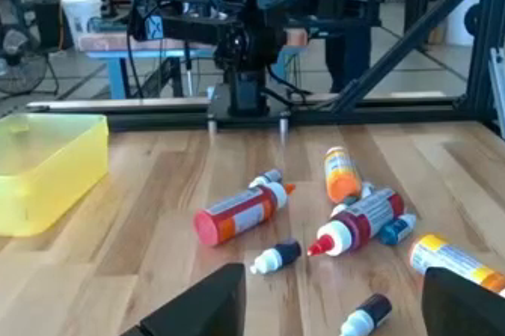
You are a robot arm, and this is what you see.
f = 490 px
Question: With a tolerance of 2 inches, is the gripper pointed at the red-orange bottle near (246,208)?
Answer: No

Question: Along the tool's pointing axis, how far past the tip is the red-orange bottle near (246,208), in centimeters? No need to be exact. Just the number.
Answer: 34

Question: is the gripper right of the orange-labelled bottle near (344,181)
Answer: No

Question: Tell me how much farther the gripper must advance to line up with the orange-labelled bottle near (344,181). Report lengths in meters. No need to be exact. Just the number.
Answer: 0.40

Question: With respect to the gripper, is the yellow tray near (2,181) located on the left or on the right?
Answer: left

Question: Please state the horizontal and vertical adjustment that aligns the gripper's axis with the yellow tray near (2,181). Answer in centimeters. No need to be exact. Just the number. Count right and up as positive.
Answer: (-27, -7)

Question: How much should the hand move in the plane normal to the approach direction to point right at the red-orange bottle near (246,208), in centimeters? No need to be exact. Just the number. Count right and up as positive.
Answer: (-6, -10)

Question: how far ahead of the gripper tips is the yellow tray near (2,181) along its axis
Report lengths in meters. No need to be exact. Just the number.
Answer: 0.31

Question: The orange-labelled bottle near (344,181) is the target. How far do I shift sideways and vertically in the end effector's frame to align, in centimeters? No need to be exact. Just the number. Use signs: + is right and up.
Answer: (4, -10)

